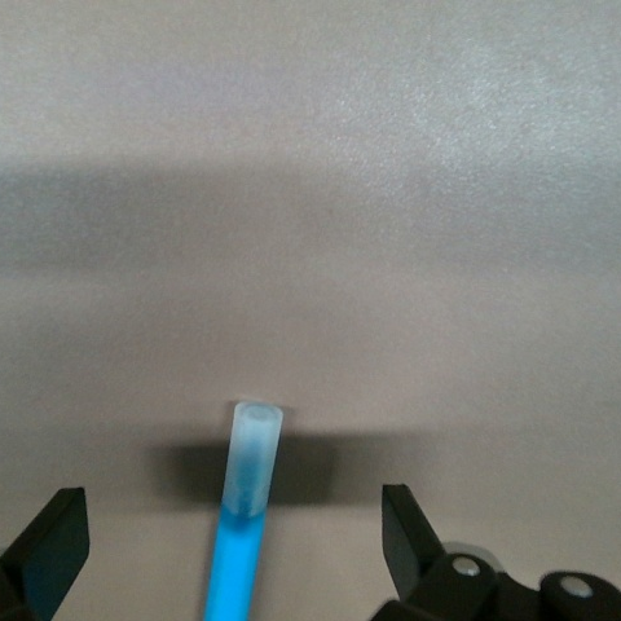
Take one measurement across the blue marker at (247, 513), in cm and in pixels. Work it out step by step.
Actual size ≈ 1.5 cm
Edges: (221, 510), (264, 516)
Size in pixels = √((264 − 221)² + (516 − 510)²) = 43 px
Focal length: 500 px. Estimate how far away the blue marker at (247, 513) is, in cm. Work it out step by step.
Distance = focal length × actual size / size in pixels = 500 × 1.5 / 43 = 17.4 cm
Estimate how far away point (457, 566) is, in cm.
10.3
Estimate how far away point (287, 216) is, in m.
0.147
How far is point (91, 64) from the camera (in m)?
0.137
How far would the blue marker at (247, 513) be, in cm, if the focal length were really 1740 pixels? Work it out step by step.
Distance = focal length × actual size / size in pixels = 1740 × 1.5 / 43 = 60.7 cm
